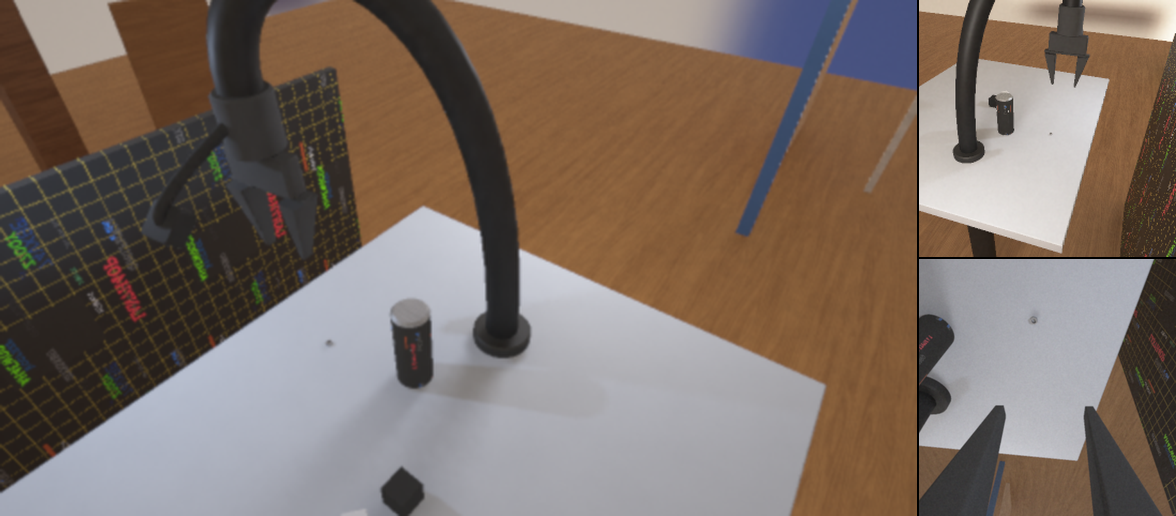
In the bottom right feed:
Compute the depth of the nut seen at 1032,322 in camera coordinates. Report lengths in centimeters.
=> 29.8 cm
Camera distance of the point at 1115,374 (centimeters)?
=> 136.7 cm
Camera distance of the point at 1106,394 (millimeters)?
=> 1496 mm
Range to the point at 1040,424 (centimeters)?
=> 46.0 cm
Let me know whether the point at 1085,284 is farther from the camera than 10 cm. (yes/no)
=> yes
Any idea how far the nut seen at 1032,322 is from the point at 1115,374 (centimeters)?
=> 117.1 cm
